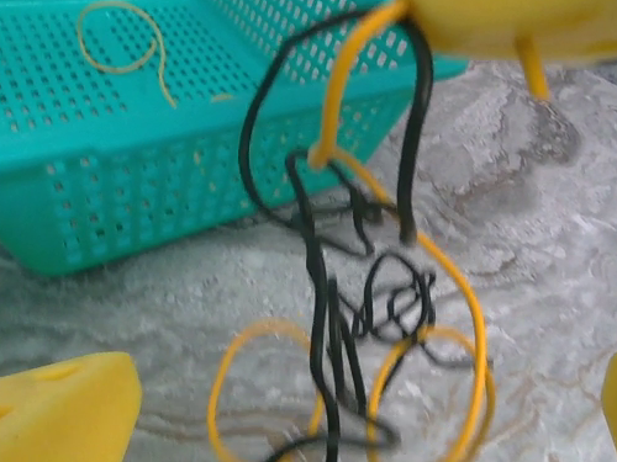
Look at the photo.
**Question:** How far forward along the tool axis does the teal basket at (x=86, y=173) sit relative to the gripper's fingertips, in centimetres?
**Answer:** 9.0 cm

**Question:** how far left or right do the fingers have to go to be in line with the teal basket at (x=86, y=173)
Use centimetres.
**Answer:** Left by 10.1 cm

